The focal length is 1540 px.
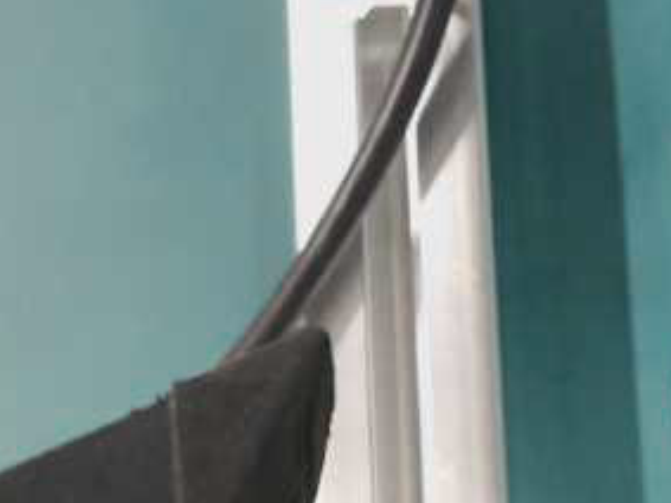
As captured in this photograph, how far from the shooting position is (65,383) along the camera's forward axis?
25.7cm

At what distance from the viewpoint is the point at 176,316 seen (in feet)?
0.845

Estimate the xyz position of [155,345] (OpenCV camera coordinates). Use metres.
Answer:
(-0.030, 0.016, 0.257)

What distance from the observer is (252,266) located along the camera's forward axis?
0.846ft

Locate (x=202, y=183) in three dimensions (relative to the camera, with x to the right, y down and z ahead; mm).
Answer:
(-22, -11, 262)

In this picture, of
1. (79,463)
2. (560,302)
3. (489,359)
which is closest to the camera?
(79,463)

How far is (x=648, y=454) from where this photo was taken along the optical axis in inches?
9.56

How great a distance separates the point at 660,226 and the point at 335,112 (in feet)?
0.186

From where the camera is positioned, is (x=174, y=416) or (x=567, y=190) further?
(x=567, y=190)

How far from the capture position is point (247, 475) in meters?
0.099

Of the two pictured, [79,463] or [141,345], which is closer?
[79,463]

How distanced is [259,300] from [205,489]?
162 millimetres

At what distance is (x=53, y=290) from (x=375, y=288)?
0.198ft

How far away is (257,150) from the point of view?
26.2 centimetres

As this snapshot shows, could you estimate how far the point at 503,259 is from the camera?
0.252 metres

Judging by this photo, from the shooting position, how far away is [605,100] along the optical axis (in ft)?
0.839

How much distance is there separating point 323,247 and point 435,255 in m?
0.017

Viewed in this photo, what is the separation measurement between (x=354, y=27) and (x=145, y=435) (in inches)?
5.42

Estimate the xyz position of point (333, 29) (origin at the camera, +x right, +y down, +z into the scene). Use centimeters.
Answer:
(0.0, -3.4, 23.6)

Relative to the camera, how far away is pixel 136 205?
10.33 inches

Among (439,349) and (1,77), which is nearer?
(439,349)

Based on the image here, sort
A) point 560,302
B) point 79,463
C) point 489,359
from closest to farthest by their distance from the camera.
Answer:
point 79,463 < point 489,359 < point 560,302

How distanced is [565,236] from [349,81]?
4.4 centimetres
